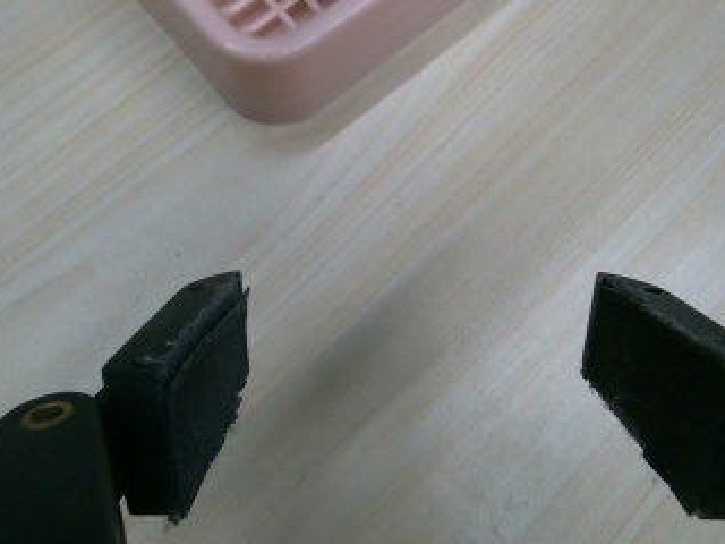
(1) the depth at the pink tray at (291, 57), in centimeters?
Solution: I'd say 13.3 centimeters.
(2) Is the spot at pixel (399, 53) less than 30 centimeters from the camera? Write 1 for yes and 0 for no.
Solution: 1
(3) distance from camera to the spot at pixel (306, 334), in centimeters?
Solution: It's about 15.1 centimeters away.
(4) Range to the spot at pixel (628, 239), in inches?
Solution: That's 6.4 inches.
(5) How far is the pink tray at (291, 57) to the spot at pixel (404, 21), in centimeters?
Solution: Close to 4.6 centimeters.
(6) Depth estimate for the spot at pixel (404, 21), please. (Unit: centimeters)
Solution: 15.6 centimeters from the camera.
